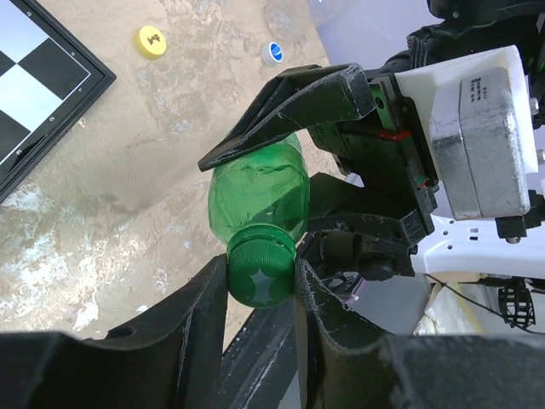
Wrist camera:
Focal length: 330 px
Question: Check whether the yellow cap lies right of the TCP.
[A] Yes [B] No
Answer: [B] No

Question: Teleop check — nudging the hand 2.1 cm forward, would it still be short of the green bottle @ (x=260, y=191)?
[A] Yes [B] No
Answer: [A] Yes

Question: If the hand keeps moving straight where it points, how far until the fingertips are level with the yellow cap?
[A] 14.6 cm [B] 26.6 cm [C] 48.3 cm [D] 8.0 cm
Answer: [B] 26.6 cm

